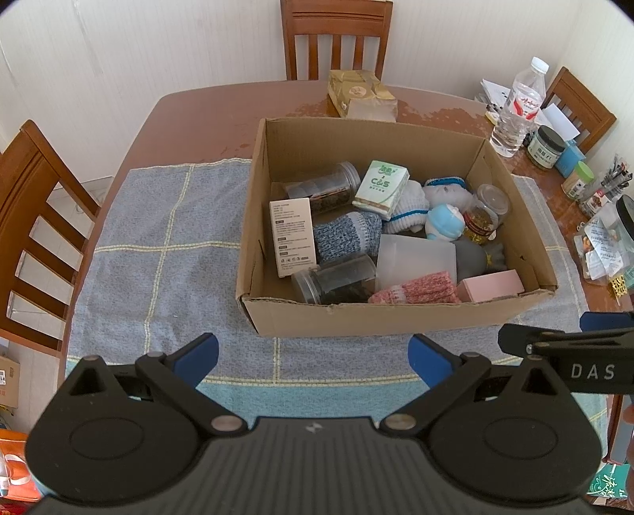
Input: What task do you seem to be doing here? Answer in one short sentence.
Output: I seem to be packing or unpacking assorted small items in a cardboard box.
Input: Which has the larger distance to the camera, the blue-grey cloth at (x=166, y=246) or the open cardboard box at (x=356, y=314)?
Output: The blue-grey cloth.
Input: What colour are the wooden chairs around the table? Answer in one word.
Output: Brown
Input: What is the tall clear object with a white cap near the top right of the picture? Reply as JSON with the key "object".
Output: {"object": "plastic bottle"}
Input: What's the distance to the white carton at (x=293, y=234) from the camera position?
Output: 0.295 meters.
